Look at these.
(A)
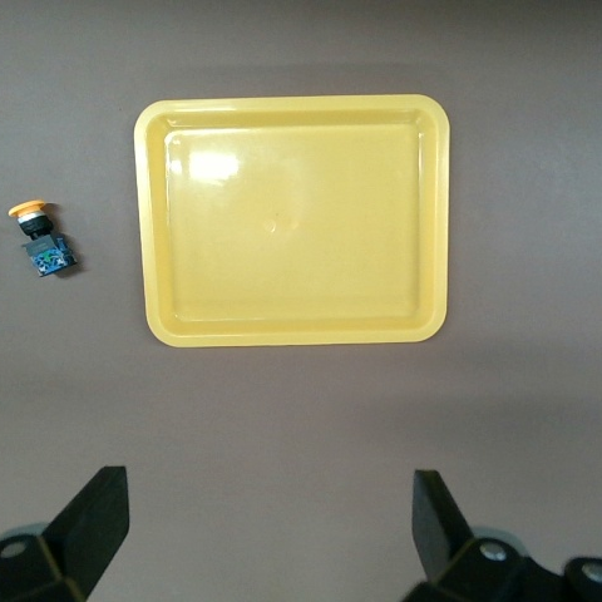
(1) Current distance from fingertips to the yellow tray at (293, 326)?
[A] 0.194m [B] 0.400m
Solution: B
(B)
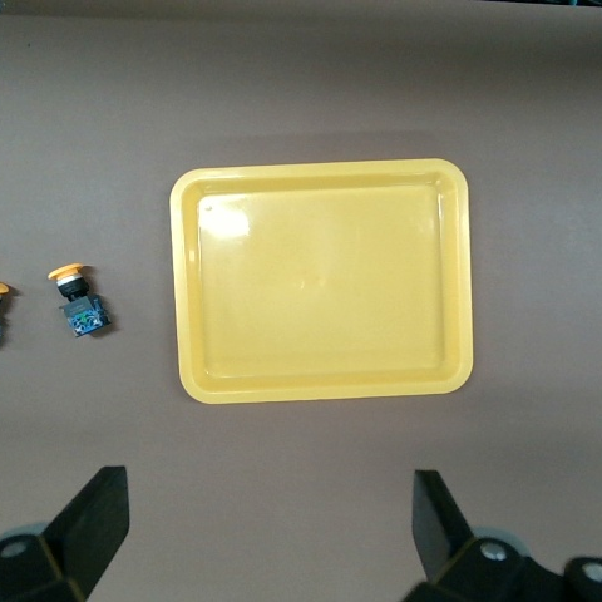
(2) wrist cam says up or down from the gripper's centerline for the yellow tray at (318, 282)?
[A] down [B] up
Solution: B
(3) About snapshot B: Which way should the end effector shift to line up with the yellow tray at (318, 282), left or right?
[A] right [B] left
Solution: A
